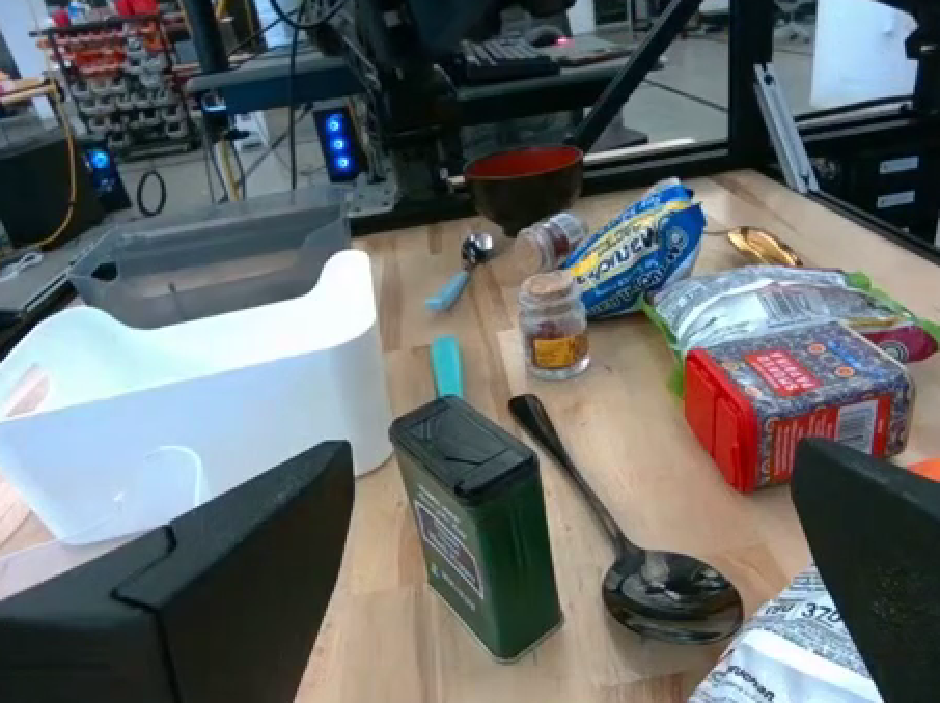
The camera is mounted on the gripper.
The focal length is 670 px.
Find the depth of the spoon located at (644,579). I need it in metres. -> 0.260 metres or so.
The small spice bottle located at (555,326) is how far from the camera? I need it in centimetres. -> The small spice bottle located at (555,326) sits about 40.1 centimetres away.
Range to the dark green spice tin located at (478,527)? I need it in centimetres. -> 22.0 centimetres or so.
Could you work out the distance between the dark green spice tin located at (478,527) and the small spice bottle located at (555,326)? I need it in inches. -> The distance is about 7.8 inches.
